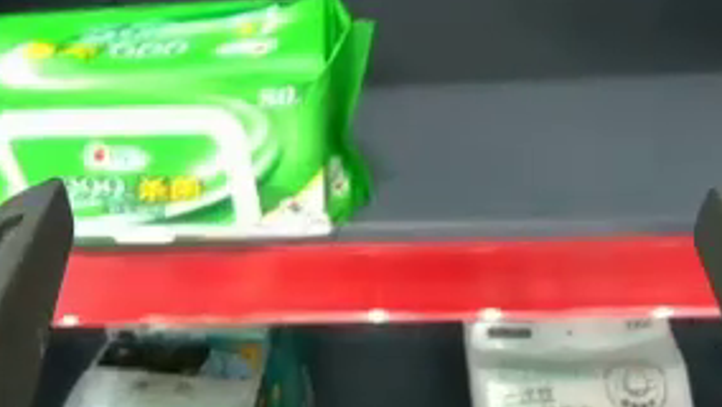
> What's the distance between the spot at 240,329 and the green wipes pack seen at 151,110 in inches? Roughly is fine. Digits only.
12
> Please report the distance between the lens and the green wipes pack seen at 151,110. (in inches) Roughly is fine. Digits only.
14
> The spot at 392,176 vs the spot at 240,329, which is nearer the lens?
spot at 392,176
